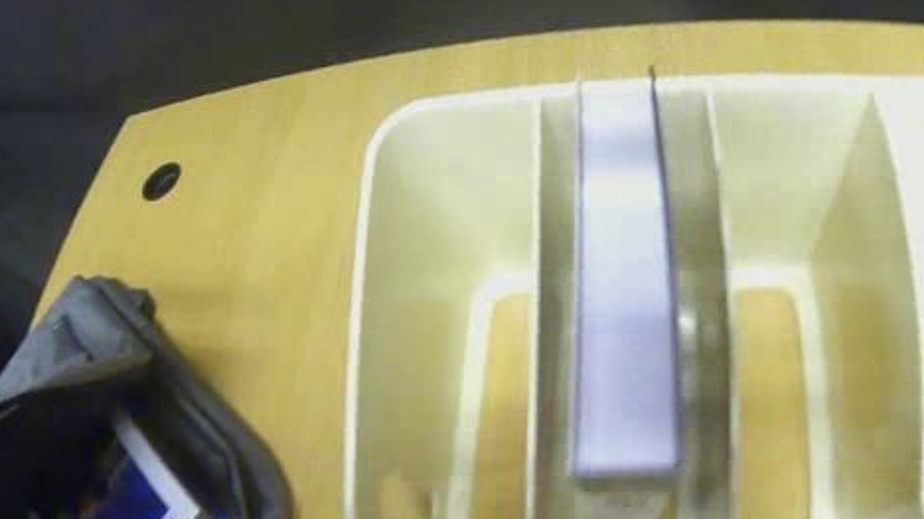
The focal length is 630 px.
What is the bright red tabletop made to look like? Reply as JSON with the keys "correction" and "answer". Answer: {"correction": "The tabletop is not bright red; it is a light yellowish brown.", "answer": "wood"}
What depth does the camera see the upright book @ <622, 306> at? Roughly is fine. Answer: Approx. 17 cm.
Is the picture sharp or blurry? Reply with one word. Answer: Blurry
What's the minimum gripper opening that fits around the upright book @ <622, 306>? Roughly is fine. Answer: Approx. 3 cm.
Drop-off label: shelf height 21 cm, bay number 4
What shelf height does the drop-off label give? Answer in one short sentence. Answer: The label gives a shelf height of 21 cm.
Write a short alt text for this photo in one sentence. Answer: A white divided holder with a pale, narrow item in it sits on a wooden table near some dark grey material.
